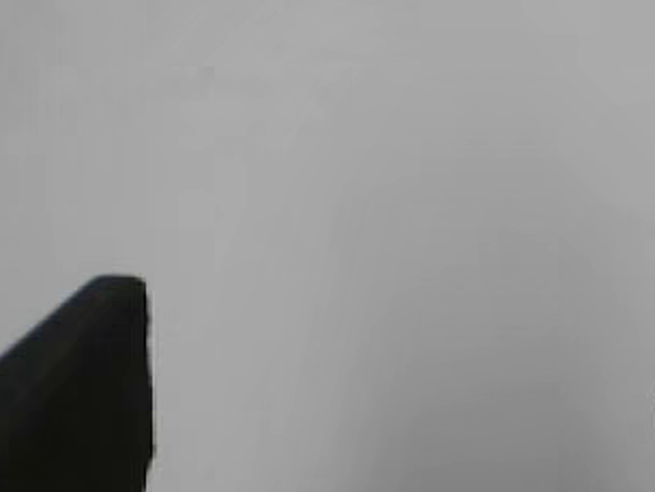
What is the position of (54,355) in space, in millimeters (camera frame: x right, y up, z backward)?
(-25, -10, -101)

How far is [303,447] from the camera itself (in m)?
0.361

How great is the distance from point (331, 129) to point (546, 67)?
95mm

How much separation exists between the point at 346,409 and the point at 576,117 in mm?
152

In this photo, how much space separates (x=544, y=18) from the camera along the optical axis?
1.468 feet

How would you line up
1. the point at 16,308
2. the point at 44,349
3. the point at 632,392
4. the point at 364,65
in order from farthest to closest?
the point at 364,65, the point at 16,308, the point at 632,392, the point at 44,349

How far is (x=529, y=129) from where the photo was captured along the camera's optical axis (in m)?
0.418

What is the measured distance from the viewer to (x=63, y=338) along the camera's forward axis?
0.104 metres

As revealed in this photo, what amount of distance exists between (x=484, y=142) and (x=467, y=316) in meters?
0.077

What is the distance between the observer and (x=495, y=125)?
420 mm

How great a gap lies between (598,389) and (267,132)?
16.4cm

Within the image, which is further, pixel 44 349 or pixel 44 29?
pixel 44 29

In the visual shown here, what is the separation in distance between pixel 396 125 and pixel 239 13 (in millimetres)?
92

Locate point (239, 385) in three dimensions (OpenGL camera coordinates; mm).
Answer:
(-30, -47, -374)

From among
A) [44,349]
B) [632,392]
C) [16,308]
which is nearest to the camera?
[44,349]

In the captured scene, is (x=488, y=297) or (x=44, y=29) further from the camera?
(x=44, y=29)

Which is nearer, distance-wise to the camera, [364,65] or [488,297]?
[488,297]

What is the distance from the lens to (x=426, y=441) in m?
0.358

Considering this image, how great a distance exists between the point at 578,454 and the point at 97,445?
271 mm

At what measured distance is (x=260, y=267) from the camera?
0.396 meters

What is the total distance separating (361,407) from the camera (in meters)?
0.366

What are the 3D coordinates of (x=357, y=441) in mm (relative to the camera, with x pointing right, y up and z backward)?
(10, -64, -360)

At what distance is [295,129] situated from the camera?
1.398 feet
